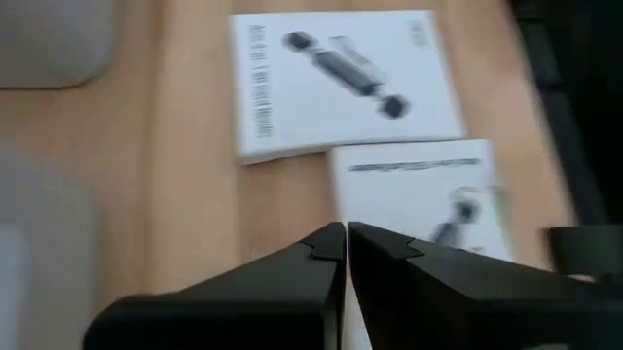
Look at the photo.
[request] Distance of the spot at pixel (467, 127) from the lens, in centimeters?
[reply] Roughly 18.3 centimeters from the viewpoint.
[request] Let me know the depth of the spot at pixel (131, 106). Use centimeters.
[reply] The depth is 16.6 centimeters.
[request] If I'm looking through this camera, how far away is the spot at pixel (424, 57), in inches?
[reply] It's 6.8 inches away.
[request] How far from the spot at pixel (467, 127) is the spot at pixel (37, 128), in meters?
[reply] I'd say 0.231 meters.
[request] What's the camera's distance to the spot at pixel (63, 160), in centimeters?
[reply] I'd say 15.5 centimeters.
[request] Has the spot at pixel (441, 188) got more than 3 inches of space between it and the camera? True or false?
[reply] True.
